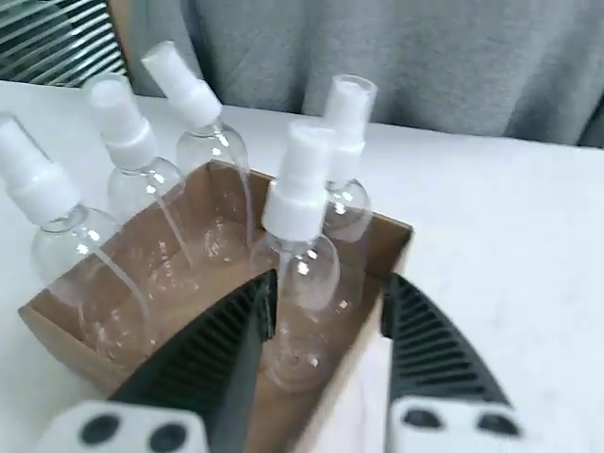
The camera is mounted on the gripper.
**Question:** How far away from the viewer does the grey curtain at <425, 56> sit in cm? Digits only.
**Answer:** 39.3

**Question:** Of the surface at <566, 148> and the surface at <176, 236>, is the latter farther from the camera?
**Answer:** no

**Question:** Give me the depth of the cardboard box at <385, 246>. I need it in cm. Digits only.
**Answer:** 27.3

